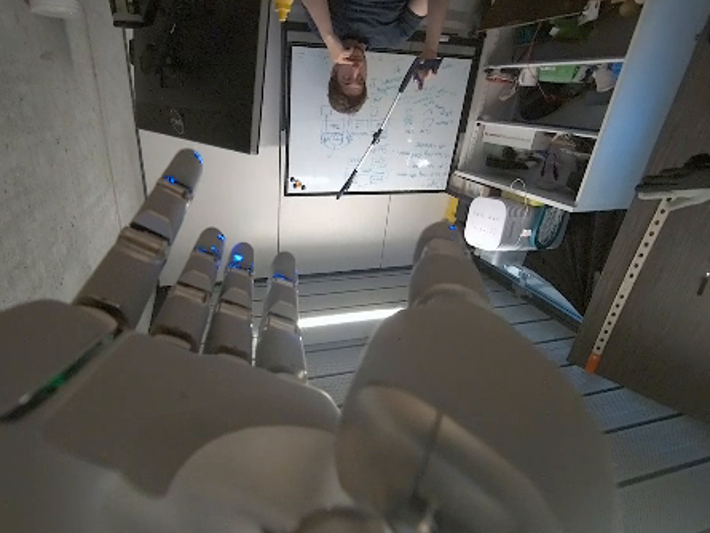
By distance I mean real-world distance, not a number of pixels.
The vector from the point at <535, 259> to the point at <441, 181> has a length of 2.7 feet.
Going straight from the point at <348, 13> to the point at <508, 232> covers 4.6 feet.
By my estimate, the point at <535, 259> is 8.7 feet from the camera.
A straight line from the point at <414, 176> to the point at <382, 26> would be 3.2 feet long.
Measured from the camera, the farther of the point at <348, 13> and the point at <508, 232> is the point at <508, 232>.
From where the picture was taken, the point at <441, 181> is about 8.3 feet away.
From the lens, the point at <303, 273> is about 8.9 feet away.
